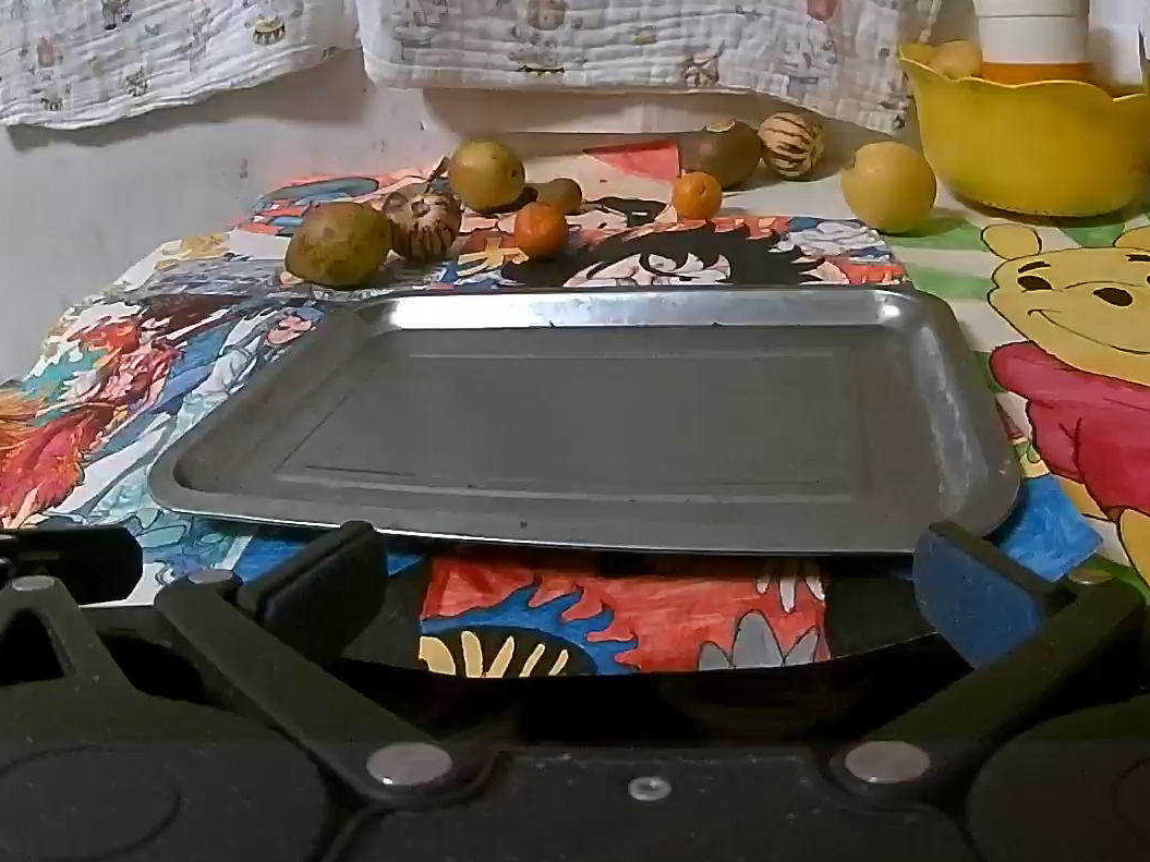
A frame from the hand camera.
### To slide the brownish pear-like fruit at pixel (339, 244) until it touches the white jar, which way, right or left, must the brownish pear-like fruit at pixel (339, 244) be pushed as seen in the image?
right

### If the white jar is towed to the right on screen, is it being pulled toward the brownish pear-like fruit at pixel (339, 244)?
no

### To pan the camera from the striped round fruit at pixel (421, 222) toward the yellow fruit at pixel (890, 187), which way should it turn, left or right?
right

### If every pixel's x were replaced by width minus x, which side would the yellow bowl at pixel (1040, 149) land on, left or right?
left

